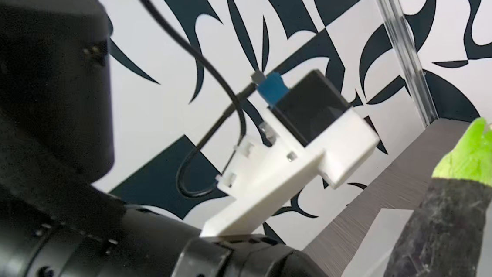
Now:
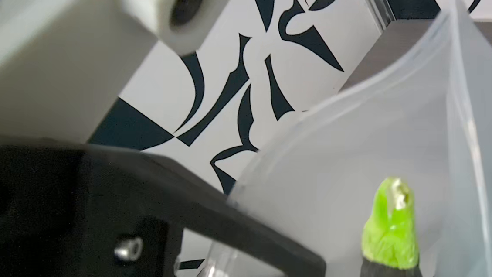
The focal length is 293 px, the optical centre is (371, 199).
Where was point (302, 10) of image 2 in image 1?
[361, 103]
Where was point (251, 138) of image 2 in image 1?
[300, 202]
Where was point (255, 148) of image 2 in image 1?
[303, 211]
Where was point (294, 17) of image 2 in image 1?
[354, 108]
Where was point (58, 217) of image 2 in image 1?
moved
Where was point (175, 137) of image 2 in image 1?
hidden
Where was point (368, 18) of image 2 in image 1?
[414, 115]
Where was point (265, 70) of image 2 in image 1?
hidden
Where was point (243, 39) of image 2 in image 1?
hidden
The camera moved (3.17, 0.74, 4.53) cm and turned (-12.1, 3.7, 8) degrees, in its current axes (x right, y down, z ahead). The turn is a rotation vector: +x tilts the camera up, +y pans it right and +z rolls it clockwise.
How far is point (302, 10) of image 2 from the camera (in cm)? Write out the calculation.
Same point in image 1: (361, 103)
Lens distortion: small, but non-square pixels can throw off triangulation
Depth ≈ 56.2 cm
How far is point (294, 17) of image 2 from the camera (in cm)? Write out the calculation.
Same point in image 1: (354, 108)
Lens distortion: small, but non-square pixels can throw off triangulation
Depth ≈ 55.8 cm
